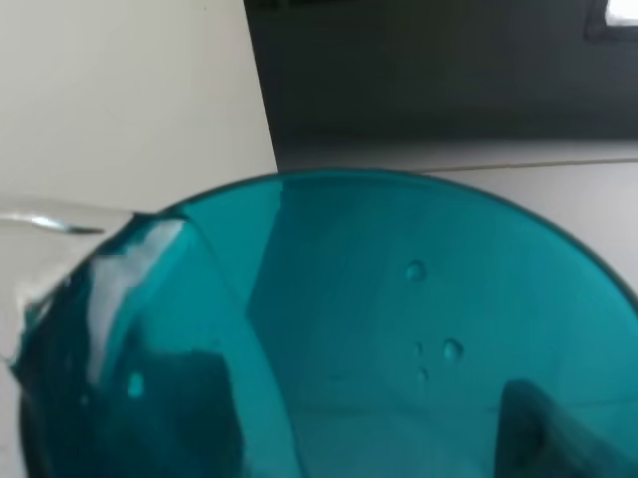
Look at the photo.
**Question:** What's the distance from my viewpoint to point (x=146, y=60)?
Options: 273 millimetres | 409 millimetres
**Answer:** 409 millimetres

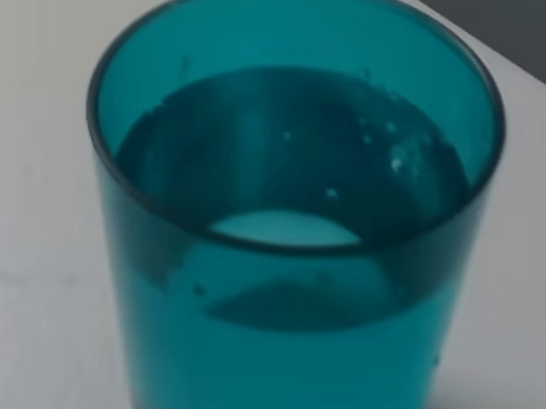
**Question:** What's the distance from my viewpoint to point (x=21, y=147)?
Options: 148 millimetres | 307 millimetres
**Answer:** 307 millimetres

